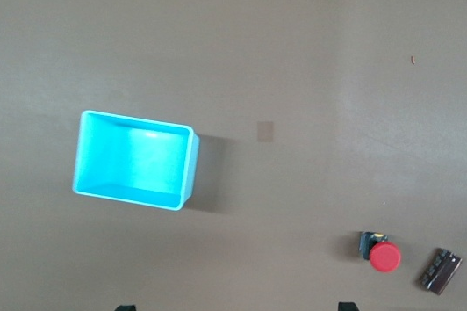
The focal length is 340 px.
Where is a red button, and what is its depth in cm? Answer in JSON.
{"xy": [385, 253], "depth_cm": 41.7}
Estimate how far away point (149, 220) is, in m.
0.50
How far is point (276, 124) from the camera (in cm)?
48.8
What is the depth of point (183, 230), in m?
0.50
